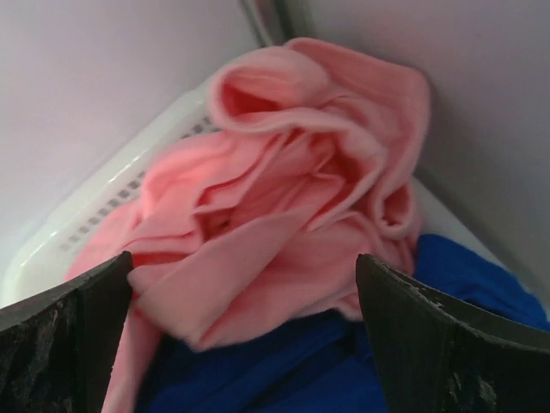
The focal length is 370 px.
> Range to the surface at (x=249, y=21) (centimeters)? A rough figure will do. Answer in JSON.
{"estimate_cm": 25}
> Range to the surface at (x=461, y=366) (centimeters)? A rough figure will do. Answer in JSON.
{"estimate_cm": 8}
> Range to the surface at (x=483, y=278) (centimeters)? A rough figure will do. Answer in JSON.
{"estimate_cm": 14}
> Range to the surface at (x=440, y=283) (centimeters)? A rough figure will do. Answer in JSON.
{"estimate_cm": 15}
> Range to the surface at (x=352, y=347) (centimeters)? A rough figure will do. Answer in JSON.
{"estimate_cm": 16}
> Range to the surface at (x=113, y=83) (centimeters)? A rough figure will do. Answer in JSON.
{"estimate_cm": 22}
